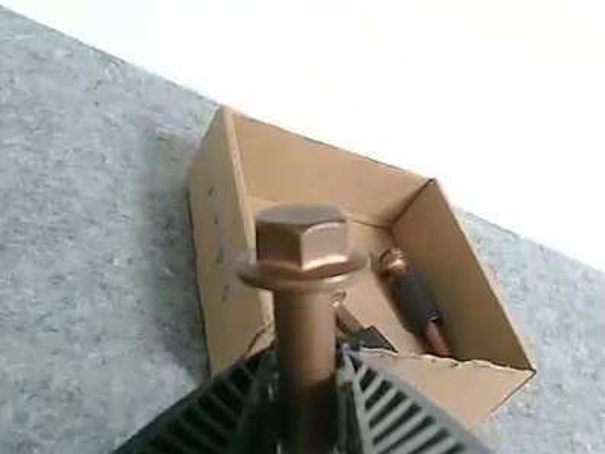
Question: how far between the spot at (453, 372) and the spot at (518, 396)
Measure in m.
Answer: Approximately 0.108 m.

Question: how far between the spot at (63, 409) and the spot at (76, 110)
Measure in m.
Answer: Approximately 0.200 m.

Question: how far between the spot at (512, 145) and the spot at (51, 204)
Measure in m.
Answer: Approximately 0.334 m.

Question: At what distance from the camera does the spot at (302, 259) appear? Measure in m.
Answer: Approximately 0.108 m.

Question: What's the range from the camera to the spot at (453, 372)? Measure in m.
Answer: Approximately 0.306 m.

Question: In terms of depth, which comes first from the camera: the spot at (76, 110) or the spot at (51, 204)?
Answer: The spot at (51, 204).

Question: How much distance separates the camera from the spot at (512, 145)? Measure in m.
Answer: Approximately 0.512 m.

